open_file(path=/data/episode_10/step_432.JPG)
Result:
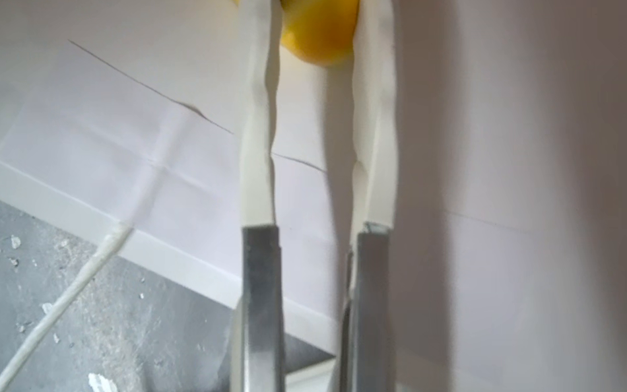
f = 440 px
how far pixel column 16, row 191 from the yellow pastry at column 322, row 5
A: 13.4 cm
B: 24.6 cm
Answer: A
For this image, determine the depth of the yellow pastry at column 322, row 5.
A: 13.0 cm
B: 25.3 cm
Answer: A
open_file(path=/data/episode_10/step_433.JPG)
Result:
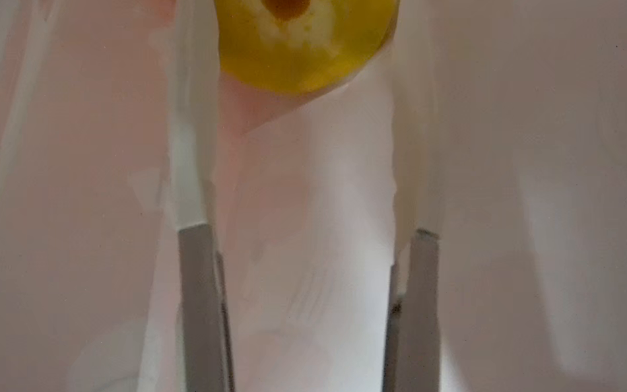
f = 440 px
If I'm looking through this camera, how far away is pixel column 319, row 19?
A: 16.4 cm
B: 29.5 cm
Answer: A
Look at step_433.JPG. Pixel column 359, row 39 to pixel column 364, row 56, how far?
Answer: 0.7 cm
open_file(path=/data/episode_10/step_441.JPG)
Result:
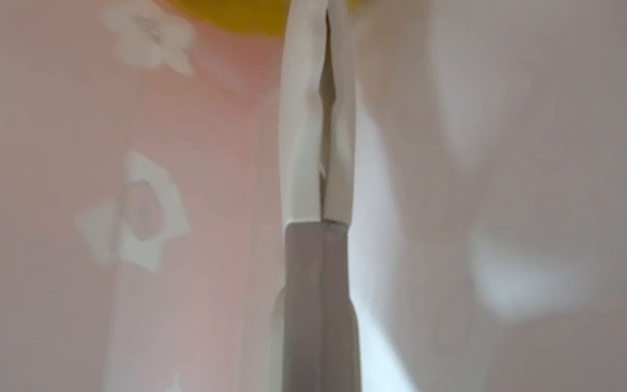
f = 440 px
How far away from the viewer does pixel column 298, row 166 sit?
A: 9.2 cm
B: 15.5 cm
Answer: A
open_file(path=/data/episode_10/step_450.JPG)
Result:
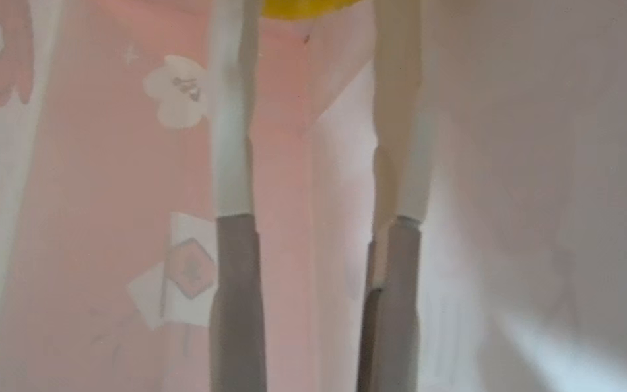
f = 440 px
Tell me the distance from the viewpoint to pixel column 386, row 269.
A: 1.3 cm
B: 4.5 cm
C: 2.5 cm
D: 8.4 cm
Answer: D
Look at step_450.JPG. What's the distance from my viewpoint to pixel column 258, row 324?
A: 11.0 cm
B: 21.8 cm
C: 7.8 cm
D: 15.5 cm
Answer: C
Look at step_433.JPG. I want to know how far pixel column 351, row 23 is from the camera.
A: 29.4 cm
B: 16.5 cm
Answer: B
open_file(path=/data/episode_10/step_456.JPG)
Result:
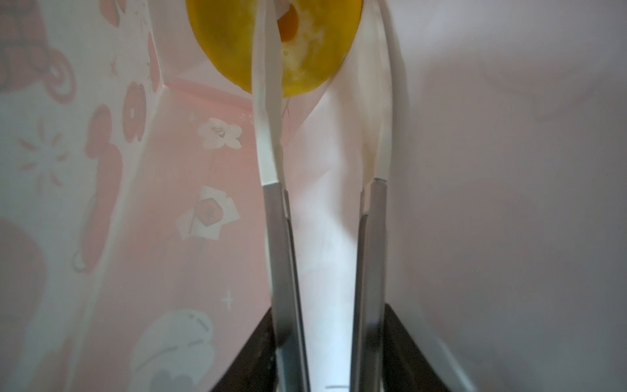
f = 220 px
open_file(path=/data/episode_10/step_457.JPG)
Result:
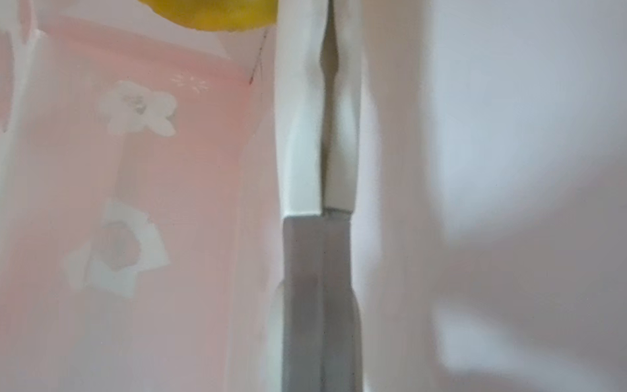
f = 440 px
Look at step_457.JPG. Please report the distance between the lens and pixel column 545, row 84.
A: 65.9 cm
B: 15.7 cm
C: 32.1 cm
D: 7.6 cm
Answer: D
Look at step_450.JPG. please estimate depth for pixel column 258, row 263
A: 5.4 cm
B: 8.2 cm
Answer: B
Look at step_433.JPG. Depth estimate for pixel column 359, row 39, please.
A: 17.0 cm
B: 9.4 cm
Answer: A
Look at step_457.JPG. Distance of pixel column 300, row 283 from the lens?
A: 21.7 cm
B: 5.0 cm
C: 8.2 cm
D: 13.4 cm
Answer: C
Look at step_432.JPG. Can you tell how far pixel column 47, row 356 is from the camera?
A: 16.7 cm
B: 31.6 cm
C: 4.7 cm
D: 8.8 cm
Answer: A
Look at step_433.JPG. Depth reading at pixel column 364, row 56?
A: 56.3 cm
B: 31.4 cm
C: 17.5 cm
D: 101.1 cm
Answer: C
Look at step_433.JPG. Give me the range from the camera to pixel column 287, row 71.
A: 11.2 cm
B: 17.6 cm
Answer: B
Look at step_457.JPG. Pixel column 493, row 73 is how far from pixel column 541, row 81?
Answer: 1.1 cm
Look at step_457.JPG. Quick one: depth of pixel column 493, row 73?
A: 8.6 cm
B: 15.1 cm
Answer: A
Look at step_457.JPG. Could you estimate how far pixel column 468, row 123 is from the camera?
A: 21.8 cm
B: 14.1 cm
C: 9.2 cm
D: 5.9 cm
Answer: C
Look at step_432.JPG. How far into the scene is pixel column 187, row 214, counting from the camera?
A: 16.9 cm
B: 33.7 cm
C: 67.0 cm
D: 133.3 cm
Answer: A
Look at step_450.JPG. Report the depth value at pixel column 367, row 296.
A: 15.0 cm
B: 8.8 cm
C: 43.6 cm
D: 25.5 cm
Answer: B
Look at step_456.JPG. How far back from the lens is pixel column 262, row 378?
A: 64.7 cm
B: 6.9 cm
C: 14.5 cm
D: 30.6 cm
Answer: B
